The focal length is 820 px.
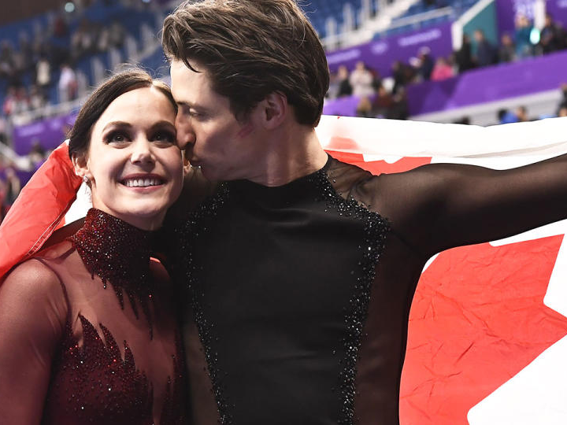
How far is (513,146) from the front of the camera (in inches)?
96.6

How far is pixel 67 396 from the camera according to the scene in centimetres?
188

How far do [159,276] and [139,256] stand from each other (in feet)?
0.43

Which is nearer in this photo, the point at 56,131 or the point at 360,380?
the point at 360,380

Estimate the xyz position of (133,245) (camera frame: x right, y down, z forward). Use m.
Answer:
(-0.38, 0.08, 2.06)

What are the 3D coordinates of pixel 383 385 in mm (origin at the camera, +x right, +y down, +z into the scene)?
(244, 420, 1995)

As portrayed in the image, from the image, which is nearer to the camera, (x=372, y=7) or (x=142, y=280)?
(x=142, y=280)

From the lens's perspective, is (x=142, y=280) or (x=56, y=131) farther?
(x=56, y=131)

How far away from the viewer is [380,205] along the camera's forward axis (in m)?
2.00

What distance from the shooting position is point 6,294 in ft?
6.17

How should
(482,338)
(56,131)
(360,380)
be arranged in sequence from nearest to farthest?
(360,380) < (482,338) < (56,131)

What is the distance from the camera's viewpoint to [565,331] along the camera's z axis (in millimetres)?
2607

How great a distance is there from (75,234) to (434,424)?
4.45 ft

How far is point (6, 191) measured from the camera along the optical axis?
12021mm

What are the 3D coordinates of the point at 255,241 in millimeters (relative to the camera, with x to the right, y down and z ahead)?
(-70, 72, 2050)

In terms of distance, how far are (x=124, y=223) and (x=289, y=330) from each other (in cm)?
50

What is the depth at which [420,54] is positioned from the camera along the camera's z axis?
11.7 metres

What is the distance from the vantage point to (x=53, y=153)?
2.30 m

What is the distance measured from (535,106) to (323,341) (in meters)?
8.44

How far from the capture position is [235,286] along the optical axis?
80.2 inches

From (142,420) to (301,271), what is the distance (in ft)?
1.72

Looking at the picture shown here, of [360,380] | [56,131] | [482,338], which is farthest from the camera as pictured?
[56,131]

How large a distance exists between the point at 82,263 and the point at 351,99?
9.20m
